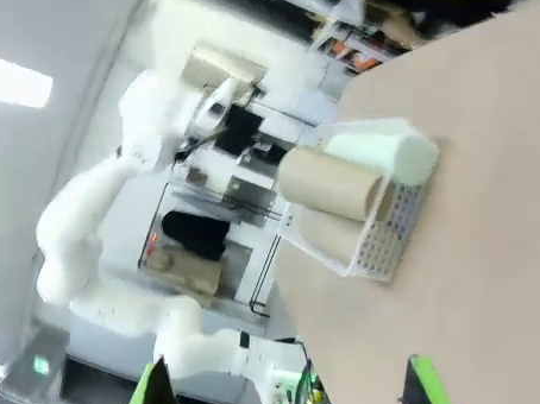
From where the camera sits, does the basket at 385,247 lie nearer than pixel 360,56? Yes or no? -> yes
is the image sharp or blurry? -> It's fairly soft and blurry, especially in the background.
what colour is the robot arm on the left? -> white
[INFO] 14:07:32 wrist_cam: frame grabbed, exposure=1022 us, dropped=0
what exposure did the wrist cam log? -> 1022 us
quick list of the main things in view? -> robot arm, tabletop, basket, cylindrical cups, cluttered shelving, ceiling light, gripper fingertips
